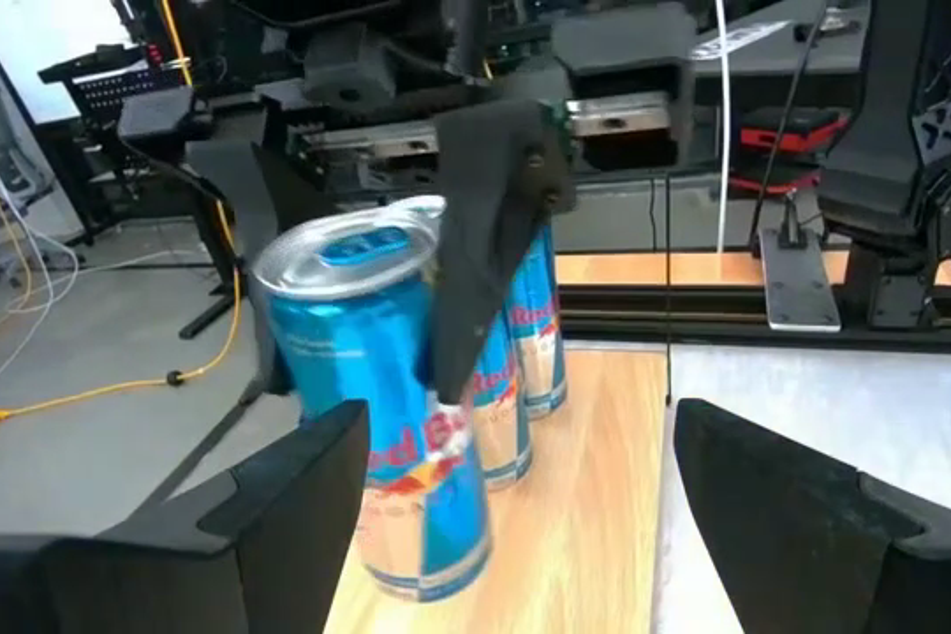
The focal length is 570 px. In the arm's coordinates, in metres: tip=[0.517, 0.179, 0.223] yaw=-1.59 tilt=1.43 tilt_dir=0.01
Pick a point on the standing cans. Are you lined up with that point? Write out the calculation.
Standing cans: pixel (534, 360)
Going straight down, the gripper lands: below the picture
Offset right in the picture ≈ 0.010 m
Offset up in the picture ≈ 0.213 m
Picture right, in the arm's axes = (cos(yaw), sin(yaw)) = (cos(-1.59), sin(-1.59)) = (-0.019, -1.000)
Picture up, in the arm's axes = (-sin(yaw), cos(yaw)) = (1.000, -0.019)
Move = offset right · picture right + offset up · picture up = 0.010 · (-0.019, -1.000) + 0.213 · (1.000, -0.019) = (0.213, -0.014) m
Target = tip + move = (0.517, 0.179) + (0.213, -0.014) = (0.730, 0.165) m
Distance to move = √(0.213² + (-0.014)²) = 0.213 m
Lined up (within 0.02 m)? 0.213 ≥ 0.02, so no
